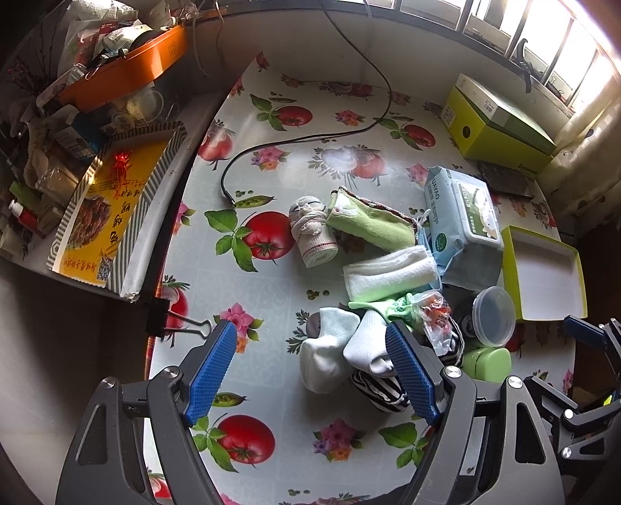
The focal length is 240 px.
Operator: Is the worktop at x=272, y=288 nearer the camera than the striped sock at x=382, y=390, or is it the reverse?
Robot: the striped sock
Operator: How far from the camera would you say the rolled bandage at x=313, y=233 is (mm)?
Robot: 255 mm
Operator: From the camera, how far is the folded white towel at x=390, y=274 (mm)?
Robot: 247 mm
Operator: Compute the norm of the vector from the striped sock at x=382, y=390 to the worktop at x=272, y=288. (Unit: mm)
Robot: 168 mm
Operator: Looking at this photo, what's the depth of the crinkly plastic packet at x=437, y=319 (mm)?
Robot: 209 mm
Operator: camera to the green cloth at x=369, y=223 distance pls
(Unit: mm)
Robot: 257 mm
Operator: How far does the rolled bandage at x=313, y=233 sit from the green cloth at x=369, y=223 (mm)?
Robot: 64 mm
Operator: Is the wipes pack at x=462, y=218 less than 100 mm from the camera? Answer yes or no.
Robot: no
